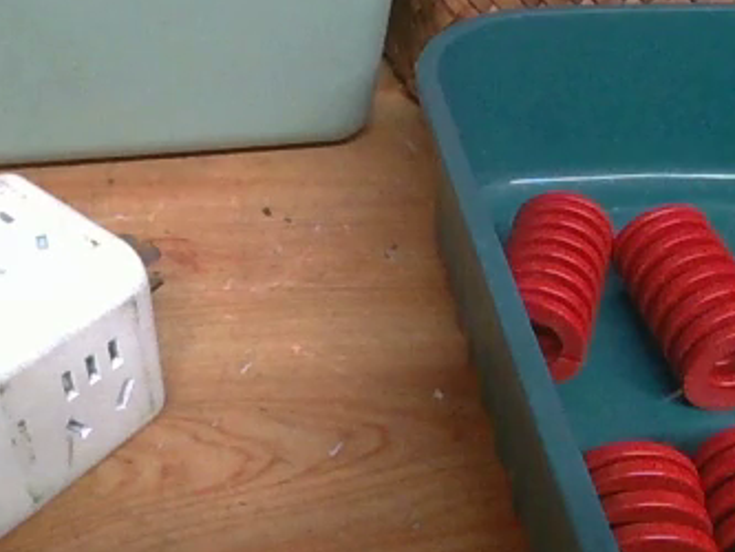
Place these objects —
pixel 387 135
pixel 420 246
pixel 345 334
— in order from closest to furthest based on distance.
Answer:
1. pixel 345 334
2. pixel 420 246
3. pixel 387 135

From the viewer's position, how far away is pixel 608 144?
0.985 ft

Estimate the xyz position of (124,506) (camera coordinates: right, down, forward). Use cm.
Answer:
(-5.8, 5.5, 20.4)

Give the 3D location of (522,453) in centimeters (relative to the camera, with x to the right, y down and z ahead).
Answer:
(3.0, 3.5, 17.5)

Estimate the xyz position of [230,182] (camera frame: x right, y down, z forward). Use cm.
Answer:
(-4.9, -3.4, 30.6)

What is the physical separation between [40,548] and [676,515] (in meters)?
0.137

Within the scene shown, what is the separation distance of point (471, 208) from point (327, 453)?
0.243 ft

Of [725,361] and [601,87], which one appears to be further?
[601,87]

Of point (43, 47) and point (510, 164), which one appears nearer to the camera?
point (43, 47)

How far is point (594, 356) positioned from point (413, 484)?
2.61 inches

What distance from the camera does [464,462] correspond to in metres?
0.221

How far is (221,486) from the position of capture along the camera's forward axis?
0.690ft

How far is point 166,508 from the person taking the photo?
20.5cm

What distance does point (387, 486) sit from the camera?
214 millimetres

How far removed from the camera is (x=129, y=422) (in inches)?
8.32

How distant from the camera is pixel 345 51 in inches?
11.47

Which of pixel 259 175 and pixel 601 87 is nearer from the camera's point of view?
pixel 601 87

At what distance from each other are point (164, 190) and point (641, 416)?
0.173 metres

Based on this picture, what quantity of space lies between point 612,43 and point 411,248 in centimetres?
9.3

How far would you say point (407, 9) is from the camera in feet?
1.097

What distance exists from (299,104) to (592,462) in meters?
0.170

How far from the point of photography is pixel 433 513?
20.9 centimetres

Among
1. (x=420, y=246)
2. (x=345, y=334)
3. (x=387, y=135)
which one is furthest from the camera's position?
(x=387, y=135)
